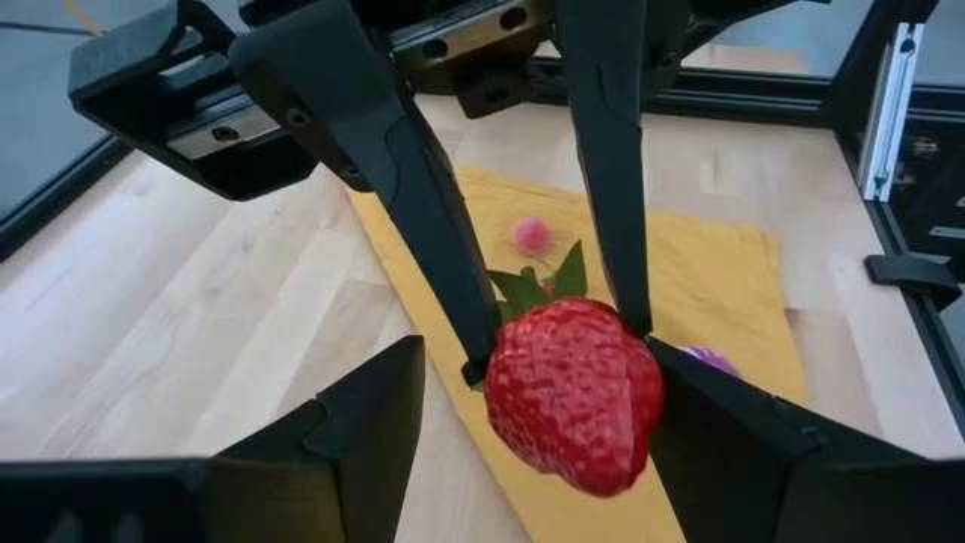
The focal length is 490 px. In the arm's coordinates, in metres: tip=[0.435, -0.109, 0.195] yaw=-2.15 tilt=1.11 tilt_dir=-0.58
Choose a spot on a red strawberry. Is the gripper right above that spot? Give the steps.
Red strawberry: pixel (575, 385)
Where the gripper would land: (531, 360)
Gap right in the picture ≈ 0.004 m
Gap up in the picture ≈ -0.021 m
Picture right, in the arm's axes = (cos(yaw), sin(yaw)) = (cos(-2.15), sin(-2.15)) = (-0.547, -0.837)
Picture up, in the arm's axes = (-sin(yaw), cos(yaw)) = (0.837, -0.547)
Move = gap right * picture right + gap up * picture up = 0.004 * (-0.547, -0.837) + (-0.021) * (0.837, -0.547) = (-0.020, 0.008) m
New position = tip + move = (0.435, -0.109) + (-0.020, 0.008) = (0.415, -0.101) m
Distance to move = sqrt((-0.020)^2 + 0.008^2) = 0.022 m
Lined up (within 0.02 m)? 0.022 >= 0.02, so no
